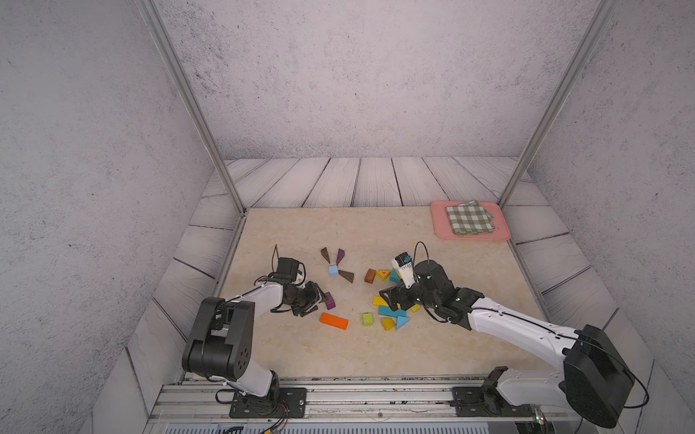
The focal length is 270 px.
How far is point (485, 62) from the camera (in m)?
0.828
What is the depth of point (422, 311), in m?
0.924
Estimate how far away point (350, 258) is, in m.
1.075
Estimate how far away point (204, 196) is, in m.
0.995
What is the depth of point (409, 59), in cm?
82.0
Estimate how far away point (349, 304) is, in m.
0.942
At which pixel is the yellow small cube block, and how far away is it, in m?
(388, 324), 0.874 m
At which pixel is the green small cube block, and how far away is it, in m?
(367, 319), 0.880 m
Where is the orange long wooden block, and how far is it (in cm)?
(328, 319), 91.3 cm
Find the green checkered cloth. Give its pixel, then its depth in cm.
(468, 217), 118.0 cm
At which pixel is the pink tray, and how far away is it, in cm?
(440, 218), 119.9 cm
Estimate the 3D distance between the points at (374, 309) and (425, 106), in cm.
71.1
